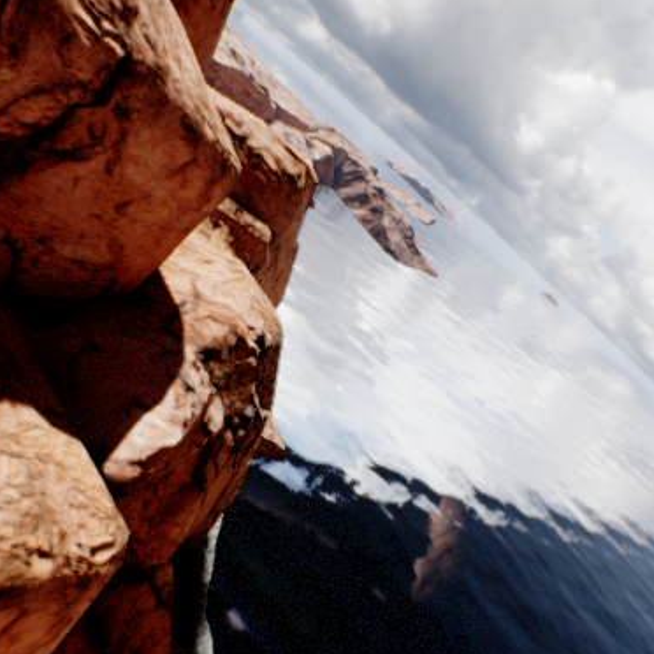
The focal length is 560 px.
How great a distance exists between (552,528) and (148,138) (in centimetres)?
7860

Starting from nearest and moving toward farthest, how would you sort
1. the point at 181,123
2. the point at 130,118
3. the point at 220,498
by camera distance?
the point at 130,118 → the point at 181,123 → the point at 220,498

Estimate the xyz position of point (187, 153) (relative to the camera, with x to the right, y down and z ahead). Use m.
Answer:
(-5.30, -6.48, 21.47)

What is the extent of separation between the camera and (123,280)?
23.4 meters

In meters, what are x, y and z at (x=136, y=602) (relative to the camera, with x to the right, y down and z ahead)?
(-8.26, 11.91, 23.65)

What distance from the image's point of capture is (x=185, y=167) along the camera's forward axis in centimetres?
2181

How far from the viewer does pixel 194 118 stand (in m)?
21.1

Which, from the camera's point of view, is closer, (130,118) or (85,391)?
(130,118)

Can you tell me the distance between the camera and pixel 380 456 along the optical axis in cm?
6097

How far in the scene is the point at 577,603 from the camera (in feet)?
217

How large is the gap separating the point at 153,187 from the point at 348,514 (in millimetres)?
36538

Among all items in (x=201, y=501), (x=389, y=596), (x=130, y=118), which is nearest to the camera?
(x=130, y=118)

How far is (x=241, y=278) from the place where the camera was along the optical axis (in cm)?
2988

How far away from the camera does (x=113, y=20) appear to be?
17.1 meters

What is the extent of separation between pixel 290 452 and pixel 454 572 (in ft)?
66.1

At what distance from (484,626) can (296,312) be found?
42562mm

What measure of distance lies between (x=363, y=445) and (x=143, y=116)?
46651 millimetres

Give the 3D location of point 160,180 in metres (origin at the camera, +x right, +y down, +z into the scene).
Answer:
(-6.26, -5.46, 21.28)

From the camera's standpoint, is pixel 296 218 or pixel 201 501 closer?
pixel 201 501

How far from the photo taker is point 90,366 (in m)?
21.5

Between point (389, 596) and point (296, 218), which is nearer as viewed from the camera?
point (389, 596)

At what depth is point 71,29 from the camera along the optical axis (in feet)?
50.4

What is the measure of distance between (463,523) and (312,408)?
2174 centimetres
